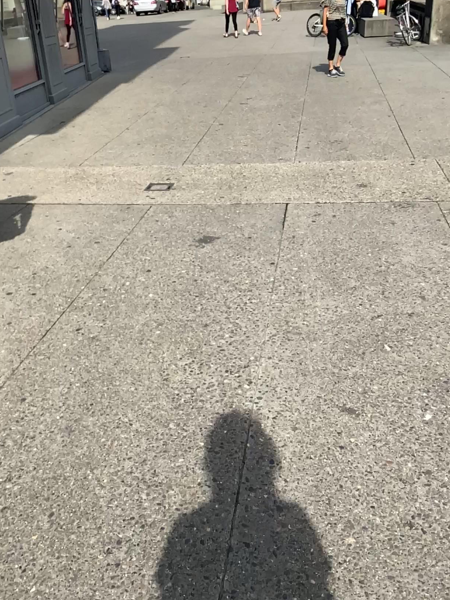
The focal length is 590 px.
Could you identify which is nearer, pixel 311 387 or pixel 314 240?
pixel 311 387

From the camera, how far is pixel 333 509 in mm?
1898

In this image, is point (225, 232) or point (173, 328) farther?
point (225, 232)

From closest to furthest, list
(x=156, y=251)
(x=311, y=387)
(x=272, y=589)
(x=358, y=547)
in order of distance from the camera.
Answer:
(x=272, y=589)
(x=358, y=547)
(x=311, y=387)
(x=156, y=251)

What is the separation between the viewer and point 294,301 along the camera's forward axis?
315 centimetres

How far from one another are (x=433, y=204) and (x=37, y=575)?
12.0 ft

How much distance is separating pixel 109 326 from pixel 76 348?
240 millimetres

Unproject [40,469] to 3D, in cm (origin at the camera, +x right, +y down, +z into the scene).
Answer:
(-65, 60, 209)

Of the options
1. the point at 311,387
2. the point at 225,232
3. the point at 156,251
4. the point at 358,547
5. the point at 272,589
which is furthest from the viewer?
the point at 225,232

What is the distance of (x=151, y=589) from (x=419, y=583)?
742mm

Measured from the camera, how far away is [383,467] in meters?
2.05

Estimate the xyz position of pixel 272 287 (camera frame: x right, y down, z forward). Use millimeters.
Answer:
(267, -70, 3307)

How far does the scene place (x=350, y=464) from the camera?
2072 millimetres

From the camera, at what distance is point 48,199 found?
492 cm

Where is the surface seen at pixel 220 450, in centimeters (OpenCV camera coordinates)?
(-2, 55, 216)

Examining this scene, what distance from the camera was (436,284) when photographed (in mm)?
3236

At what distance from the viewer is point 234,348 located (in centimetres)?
276

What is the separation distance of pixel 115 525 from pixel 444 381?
4.70 feet

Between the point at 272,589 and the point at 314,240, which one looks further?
the point at 314,240

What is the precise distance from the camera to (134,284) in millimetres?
3409

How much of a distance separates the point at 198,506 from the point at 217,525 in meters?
0.10

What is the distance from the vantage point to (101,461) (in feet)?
6.95

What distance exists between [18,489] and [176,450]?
1.83ft
